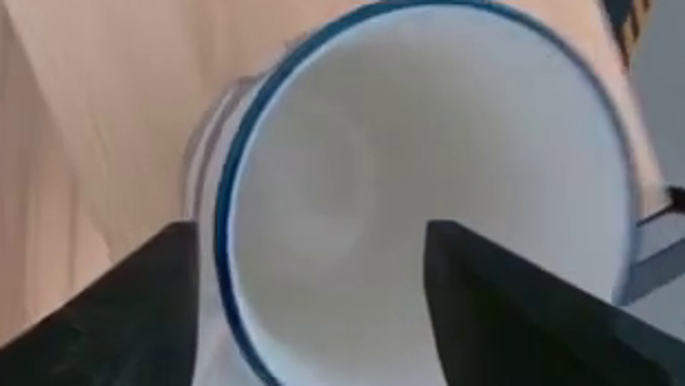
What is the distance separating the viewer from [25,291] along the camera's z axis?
1.131ft

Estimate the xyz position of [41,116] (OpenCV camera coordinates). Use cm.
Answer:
(-15.0, -3.8, 33.9)

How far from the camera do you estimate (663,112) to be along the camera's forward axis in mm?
1491

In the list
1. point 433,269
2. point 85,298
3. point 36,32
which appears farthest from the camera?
point 36,32

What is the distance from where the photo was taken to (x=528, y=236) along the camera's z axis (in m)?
0.166

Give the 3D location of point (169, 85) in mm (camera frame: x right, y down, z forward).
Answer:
(-55, -34, 221)

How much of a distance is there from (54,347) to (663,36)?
1588 millimetres

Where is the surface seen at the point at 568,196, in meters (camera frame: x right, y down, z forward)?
(0.047, 0.000, 0.158)

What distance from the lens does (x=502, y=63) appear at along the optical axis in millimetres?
152

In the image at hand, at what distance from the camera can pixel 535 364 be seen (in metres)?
0.078

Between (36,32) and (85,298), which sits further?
(36,32)

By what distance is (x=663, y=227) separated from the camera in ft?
0.918

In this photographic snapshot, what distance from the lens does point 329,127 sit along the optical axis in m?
0.187

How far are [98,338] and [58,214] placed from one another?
304mm

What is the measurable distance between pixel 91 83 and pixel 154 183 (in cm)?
3.7

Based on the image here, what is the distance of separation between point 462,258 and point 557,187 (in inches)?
2.81

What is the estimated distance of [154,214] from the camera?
0.223 metres

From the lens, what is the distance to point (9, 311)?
0.343 meters

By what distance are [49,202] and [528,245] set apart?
0.849 feet

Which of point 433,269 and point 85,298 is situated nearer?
point 85,298

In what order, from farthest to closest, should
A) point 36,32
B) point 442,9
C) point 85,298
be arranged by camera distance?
point 36,32
point 442,9
point 85,298
